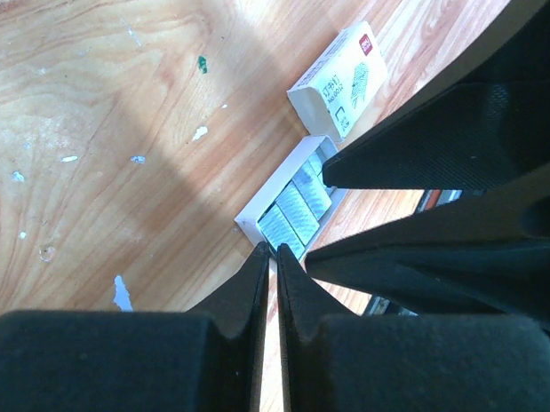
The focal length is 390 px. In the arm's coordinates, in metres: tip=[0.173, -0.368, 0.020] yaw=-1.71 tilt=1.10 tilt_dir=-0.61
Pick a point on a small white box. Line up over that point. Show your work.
Small white box: at (330, 96)
Where the gripper would land: (271, 250)
Gap right in the picture ≈ 0.027 m
Gap up in the picture ≈ 0.066 m
Picture right, in the arm's axes = (cos(yaw), sin(yaw)) = (cos(-1.71), sin(-1.71)) = (-0.139, -0.990)
Picture up, in the arm's axes = (-sin(yaw), cos(yaw)) = (0.990, -0.139)
Move = gap right * picture right + gap up * picture up = 0.027 * (-0.139, -0.990) + 0.066 * (0.990, -0.139) = (0.062, -0.036) m
New position = tip + move = (0.173, -0.368) + (0.062, -0.036) = (0.235, -0.404) m
Distance to move = sqrt(0.062^2 + (-0.036)^2) = 0.072 m
Lined up before moving (within 0.02 m)? 0.072 >= 0.02, so no
